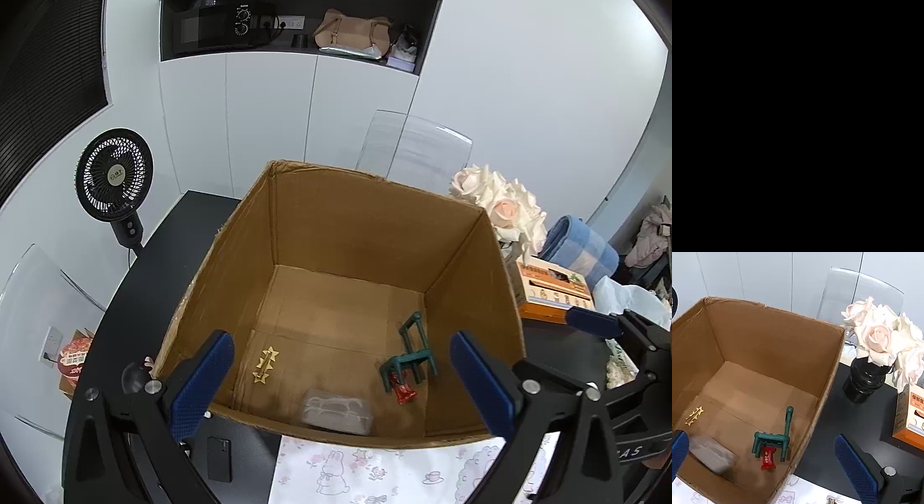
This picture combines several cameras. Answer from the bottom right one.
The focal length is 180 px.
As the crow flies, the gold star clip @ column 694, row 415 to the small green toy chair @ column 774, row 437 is 21.4 cm.
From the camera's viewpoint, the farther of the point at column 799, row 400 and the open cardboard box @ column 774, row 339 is the point at column 799, row 400.
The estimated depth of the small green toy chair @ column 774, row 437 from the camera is 29.5 cm.
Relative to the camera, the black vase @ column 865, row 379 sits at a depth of 37.6 cm.
